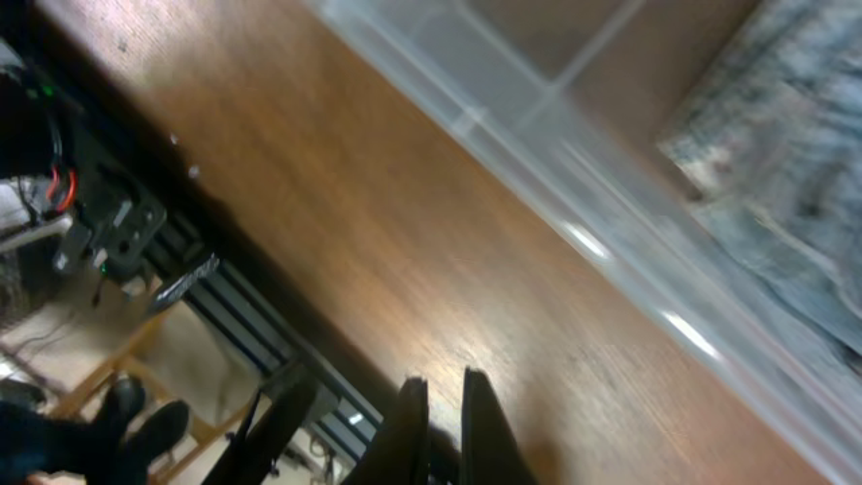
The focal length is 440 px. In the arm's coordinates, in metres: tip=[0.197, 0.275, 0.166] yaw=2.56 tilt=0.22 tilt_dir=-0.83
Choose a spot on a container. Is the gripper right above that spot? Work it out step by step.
Container: at (552, 80)
Where the gripper would land: (494, 193)
Gap right in the picture ≈ 0.027 m
Gap up in the picture ≈ 0.063 m
Picture right, in the arm's axes = (cos(yaw), sin(yaw)) = (cos(2.56), sin(2.56)) = (-0.836, 0.549)
Picture up, in the arm's axes = (-sin(yaw), cos(yaw)) = (-0.549, -0.836)
Move = gap right * picture right + gap up * picture up = 0.027 * (-0.836, 0.549) + 0.063 * (-0.549, -0.836) = (-0.057, -0.038) m
Target = tip + move = (0.197, 0.275) + (-0.057, -0.038) = (0.140, 0.237) m
Distance to move = sqrt((-0.057)^2 + (-0.038)^2) = 0.069 m
Lined up (within 0.02 m)? 0.069 >= 0.02, so no
